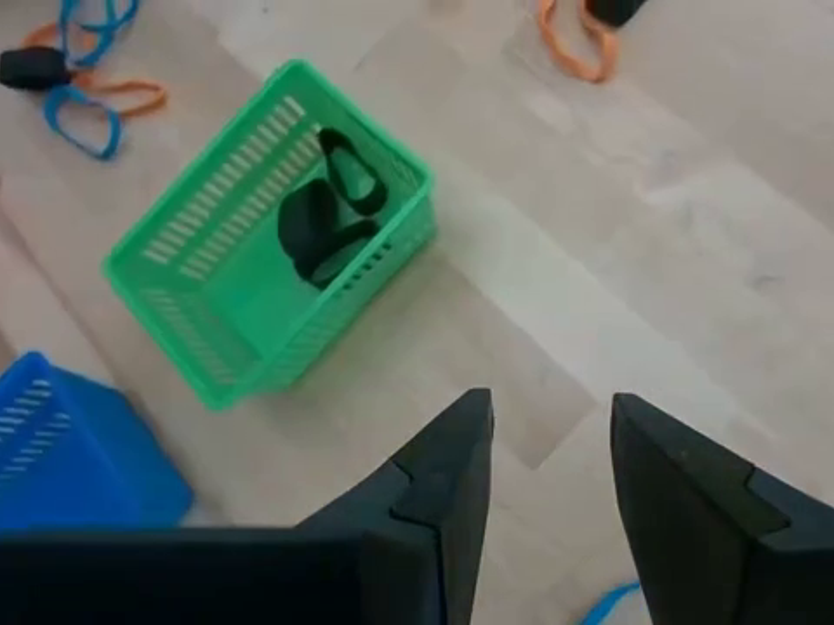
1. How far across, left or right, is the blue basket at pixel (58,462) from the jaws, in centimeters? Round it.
Roughly 28 centimeters to the left for the blue basket at pixel (58,462).
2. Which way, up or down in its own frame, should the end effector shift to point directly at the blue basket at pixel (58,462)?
For pointing at the blue basket at pixel (58,462), the required vertical shift in gripper coordinates is down.
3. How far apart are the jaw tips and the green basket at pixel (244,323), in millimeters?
Around 271 millimeters, I'd say.
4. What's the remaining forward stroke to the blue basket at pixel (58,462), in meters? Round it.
The blue basket at pixel (58,462): 0.18 meters.
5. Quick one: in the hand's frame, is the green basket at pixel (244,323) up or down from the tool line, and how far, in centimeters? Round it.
The TCP, moving up or down in the tool frame to center on the green basket at pixel (244,323), needs to go 6 centimeters down.
